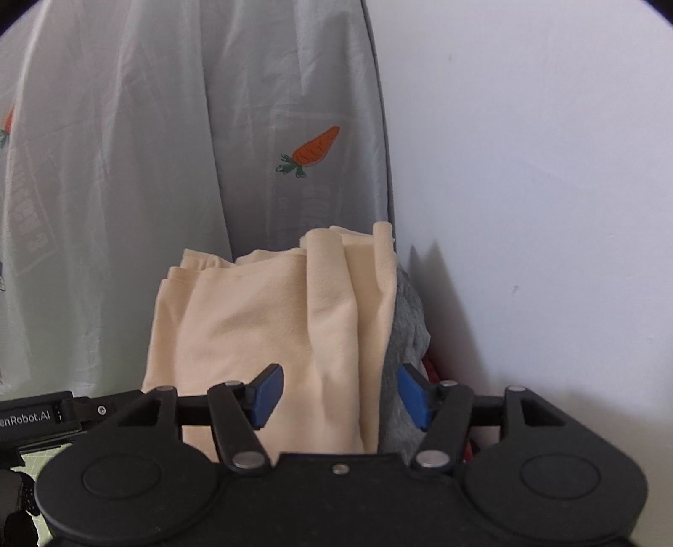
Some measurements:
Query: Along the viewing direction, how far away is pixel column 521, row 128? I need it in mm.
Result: Around 114 mm.
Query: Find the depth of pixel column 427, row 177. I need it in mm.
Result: Around 225 mm.
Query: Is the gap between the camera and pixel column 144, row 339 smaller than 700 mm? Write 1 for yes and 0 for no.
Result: 1
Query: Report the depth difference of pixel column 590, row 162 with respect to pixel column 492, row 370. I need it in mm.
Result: Around -116 mm.
